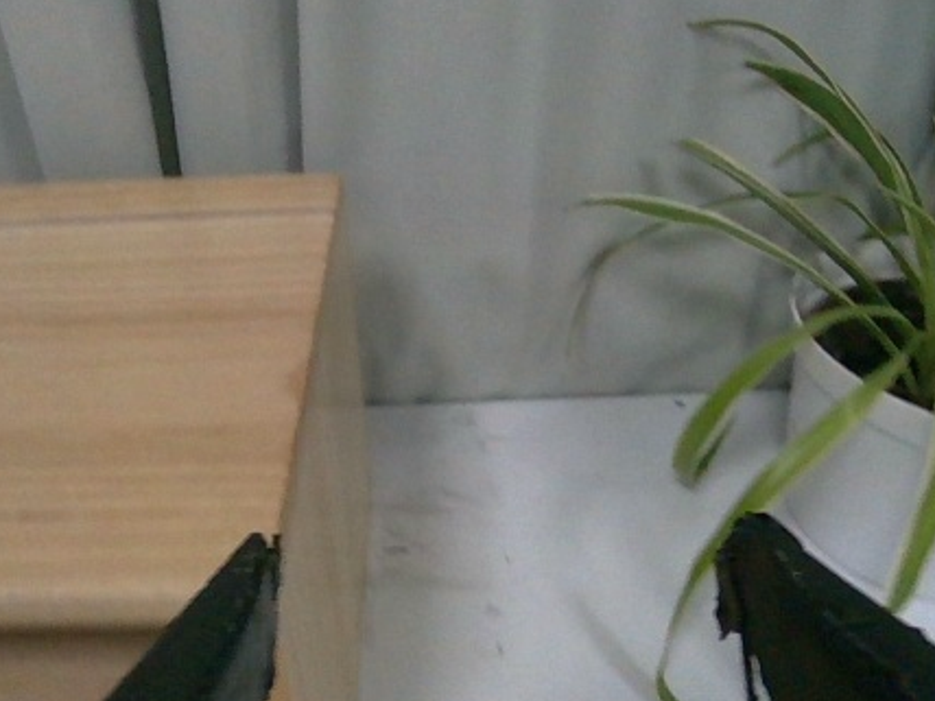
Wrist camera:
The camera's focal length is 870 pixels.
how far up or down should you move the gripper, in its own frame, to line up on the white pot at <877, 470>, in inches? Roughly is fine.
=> down: 8
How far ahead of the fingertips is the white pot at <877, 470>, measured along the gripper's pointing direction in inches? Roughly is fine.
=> 11
